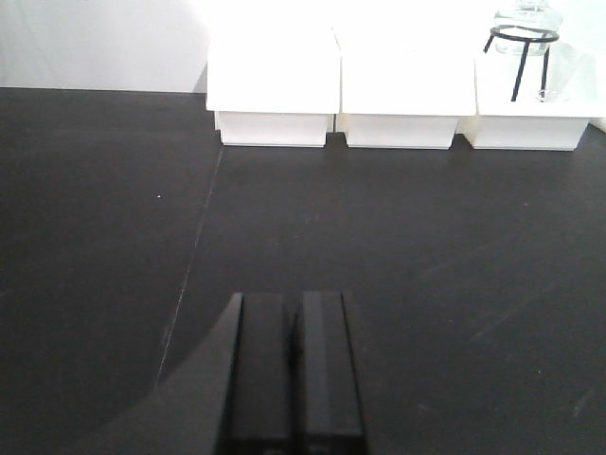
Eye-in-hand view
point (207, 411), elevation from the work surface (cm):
17.4
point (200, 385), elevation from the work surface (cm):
17.1
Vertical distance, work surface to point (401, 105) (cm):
6.0
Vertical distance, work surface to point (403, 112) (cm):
5.3
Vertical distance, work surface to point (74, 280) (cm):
0.0
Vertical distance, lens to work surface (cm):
23.8
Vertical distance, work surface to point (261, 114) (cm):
4.2
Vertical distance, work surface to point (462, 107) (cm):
5.9
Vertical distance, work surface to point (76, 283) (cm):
0.0
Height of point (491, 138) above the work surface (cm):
1.6
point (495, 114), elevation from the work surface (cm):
5.4
